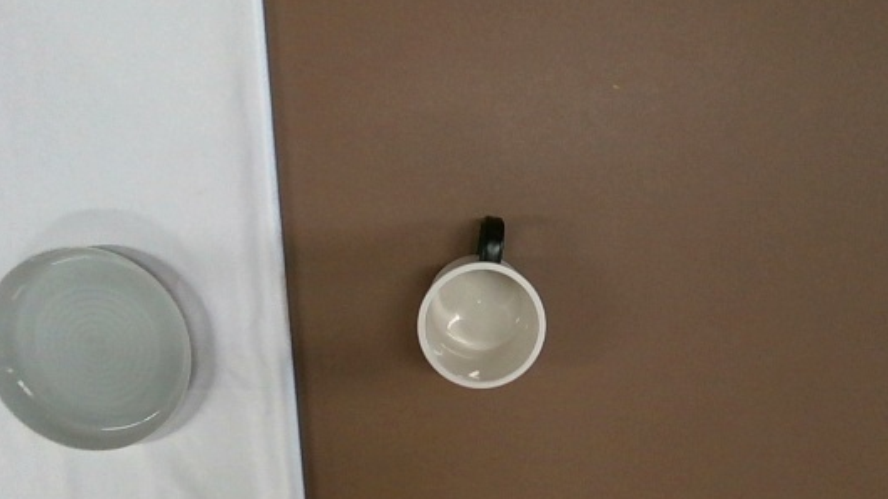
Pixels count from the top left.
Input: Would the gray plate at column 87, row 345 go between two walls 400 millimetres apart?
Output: yes
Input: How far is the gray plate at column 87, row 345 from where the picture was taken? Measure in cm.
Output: 57.1 centimetres
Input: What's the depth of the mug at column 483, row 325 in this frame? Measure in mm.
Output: 563 millimetres
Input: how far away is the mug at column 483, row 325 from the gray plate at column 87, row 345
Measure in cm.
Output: 35.0 centimetres
